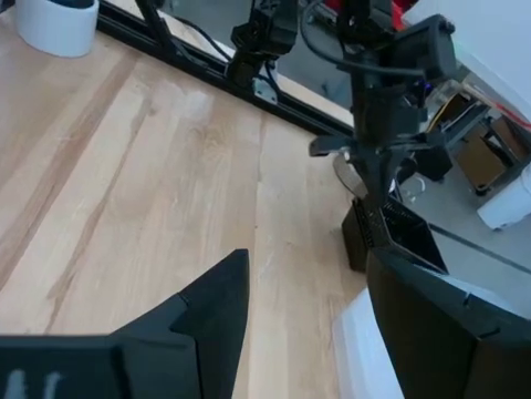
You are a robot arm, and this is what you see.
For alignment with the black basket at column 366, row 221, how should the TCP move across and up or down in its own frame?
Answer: right by 12.8 centimetres and down by 15.9 centimetres
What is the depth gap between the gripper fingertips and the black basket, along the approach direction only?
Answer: 39.3 centimetres
